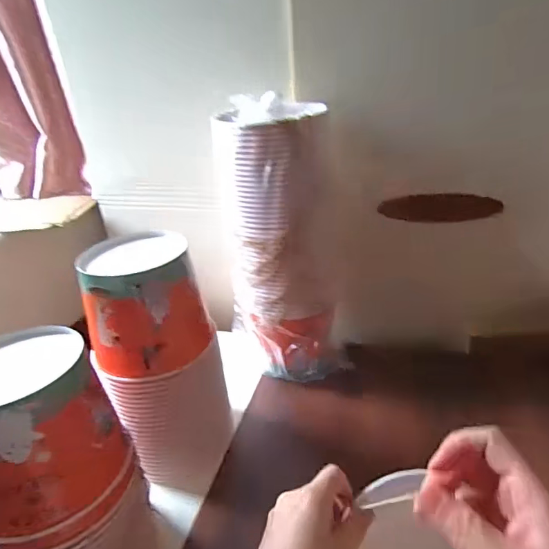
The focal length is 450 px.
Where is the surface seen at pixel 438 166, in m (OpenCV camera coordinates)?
(0.332, -0.217, 0.899)

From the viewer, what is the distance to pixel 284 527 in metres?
0.336

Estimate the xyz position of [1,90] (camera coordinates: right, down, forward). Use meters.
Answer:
(-0.665, -0.448, 1.083)

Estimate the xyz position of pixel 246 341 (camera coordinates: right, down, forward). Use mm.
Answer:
(-54, 128, 853)

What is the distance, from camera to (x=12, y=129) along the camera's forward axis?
1.109 m

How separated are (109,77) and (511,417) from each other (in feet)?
3.104

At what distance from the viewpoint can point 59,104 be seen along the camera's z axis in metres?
1.074

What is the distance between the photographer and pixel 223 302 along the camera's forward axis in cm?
106.5

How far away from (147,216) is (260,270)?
438 millimetres

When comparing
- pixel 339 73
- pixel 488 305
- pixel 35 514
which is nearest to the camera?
pixel 35 514

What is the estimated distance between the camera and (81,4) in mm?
827

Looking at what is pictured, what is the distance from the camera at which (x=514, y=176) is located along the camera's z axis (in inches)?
30.94

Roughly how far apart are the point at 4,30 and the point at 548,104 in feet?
3.731

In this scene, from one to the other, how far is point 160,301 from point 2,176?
2.975 feet

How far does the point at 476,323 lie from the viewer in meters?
0.838

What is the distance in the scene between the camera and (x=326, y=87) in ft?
3.147

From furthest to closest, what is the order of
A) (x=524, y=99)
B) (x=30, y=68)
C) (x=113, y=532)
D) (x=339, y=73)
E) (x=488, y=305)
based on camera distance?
1. (x=30, y=68)
2. (x=339, y=73)
3. (x=488, y=305)
4. (x=524, y=99)
5. (x=113, y=532)

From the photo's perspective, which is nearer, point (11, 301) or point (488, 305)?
point (488, 305)

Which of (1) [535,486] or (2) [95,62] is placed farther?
(2) [95,62]

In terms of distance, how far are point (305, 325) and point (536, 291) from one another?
422mm

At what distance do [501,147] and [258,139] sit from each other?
1.588 ft

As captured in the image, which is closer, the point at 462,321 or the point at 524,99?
the point at 524,99

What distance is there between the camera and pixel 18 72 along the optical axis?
1.048 m
